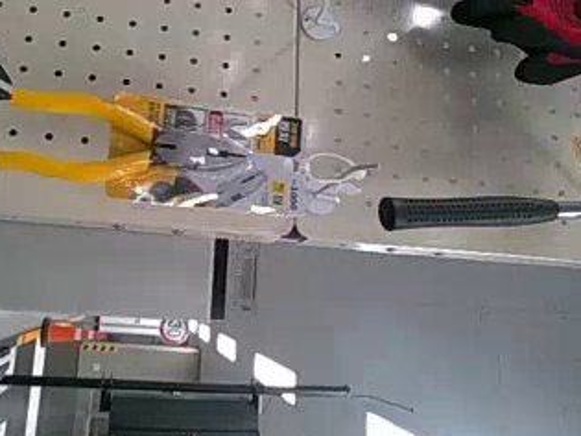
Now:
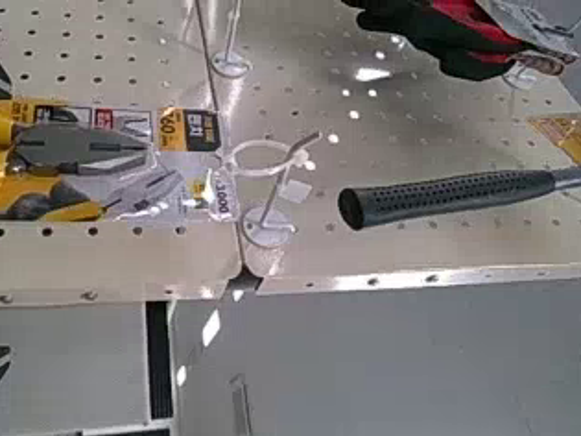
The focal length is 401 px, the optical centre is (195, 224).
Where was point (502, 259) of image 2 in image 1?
[502, 248]
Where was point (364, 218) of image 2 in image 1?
[395, 222]
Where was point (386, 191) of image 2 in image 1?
[418, 204]
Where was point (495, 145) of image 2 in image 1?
[543, 139]
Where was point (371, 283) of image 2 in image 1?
[389, 250]
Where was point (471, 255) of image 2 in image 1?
[477, 241]
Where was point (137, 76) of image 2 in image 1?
[231, 31]
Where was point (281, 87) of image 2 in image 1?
[360, 56]
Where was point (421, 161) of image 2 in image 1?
[467, 150]
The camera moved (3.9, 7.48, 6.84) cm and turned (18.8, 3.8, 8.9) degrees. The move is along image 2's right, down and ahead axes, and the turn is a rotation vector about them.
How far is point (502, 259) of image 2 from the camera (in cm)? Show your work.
Match in image 1: (502, 248)
Lens distortion: small
Corrected for the turn = (502, 248) rotated by (-18.8, -3.8, -8.9) degrees = (487, 334)
Parallax in y = 334 - 259 = 75 px
Pixels from centre = 334 - 224 = 110 px
Depth = (focal length * move down - pixels from centre * move ahead) / parallax = (401 * 7.48 - 110 * 6.84) / 75 = (2999.48 - 752.4) / 75 = 2247.08 / 75 = 30.0 cm
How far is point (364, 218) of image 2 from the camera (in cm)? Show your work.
Match in image 1: (395, 222)
Lens distortion: small
Corrected for the turn = (395, 222) rotated by (-18.8, -3.8, -8.9) degrees = (378, 325)
Parallax in y = 325 - 218 = 107 px
Pixels from centre = 325 - 224 = 101 px
Depth = (focal length * move down - pixels from centre * move ahead) / parallax = (401 * 7.48 - 101 * 6.84) / 107 = (2999.48 - 690.84) / 107 = 2308.64 / 107 = 21.6 cm
